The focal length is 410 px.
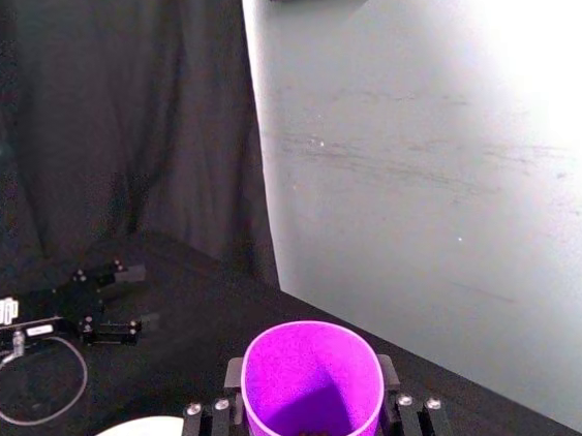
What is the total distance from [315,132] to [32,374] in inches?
26.24

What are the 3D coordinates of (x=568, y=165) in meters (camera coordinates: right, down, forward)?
(0.396, -0.075, 0.587)

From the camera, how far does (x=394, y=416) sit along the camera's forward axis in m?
0.14

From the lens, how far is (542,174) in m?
0.61

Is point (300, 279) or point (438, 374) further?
point (300, 279)

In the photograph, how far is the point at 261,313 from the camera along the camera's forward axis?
0.59 m

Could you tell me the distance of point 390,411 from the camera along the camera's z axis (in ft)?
0.46

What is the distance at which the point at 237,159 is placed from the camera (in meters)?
0.94

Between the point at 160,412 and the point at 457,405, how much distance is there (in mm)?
315

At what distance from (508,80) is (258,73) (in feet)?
1.79

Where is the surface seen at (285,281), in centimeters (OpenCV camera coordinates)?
(-1.5, 17.3, 110.9)

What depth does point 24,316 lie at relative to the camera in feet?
1.26

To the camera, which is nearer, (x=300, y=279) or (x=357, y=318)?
(x=357, y=318)

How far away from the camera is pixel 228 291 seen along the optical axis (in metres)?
0.65

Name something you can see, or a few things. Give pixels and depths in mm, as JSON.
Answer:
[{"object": "cup", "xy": [312, 371], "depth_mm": 164}]

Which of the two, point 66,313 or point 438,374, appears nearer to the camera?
point 66,313

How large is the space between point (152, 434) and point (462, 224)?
1.951 ft

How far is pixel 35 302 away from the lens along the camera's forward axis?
40.1 centimetres
